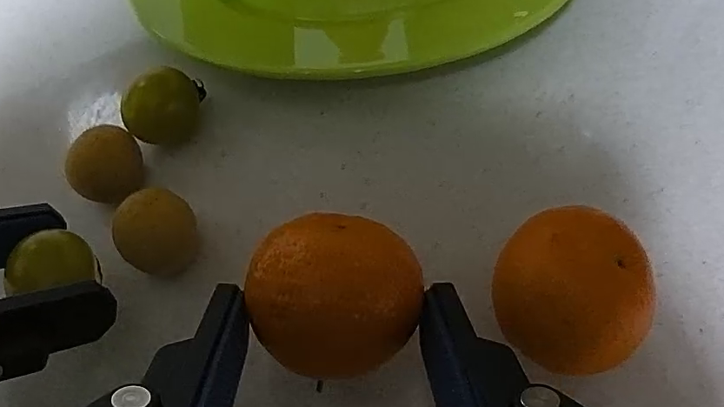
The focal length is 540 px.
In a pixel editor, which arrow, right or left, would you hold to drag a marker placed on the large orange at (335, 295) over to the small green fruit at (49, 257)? left
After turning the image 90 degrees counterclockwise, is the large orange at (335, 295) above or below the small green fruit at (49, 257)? above
